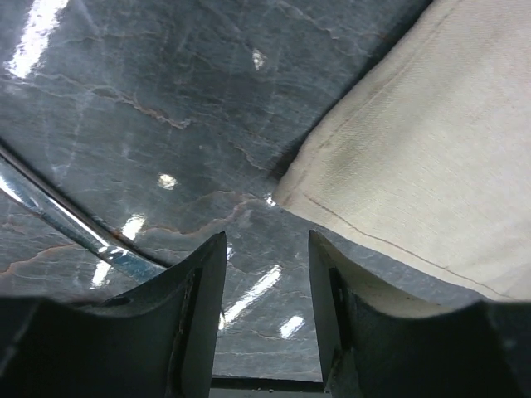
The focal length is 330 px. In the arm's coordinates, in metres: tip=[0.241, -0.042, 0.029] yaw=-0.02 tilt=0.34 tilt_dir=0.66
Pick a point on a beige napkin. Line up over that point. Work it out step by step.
Beige napkin: at (413, 169)
Where the gripper would land: (254, 208)
Error right in the image ≈ 0.091 m
Error up in the image ≈ 0.008 m
Image right, in the arm's axes = (cos(yaw), sin(yaw)) = (cos(-0.02), sin(-0.02)) = (1.000, -0.020)
Image up, in the arm's axes = (-sin(yaw), cos(yaw)) = (0.020, 1.000)
Move = error right · image right + error up · image up = 0.091 · (1.000, -0.020) + 0.008 · (0.020, 1.000) = (0.091, 0.006) m
New position = tip + move = (0.241, -0.042) + (0.091, 0.006) = (0.332, -0.036) m
Distance to move = √(0.091² + 0.006²) = 0.091 m
Lined up already (within 0.02 m)? 0.091 ≥ 0.02, so no
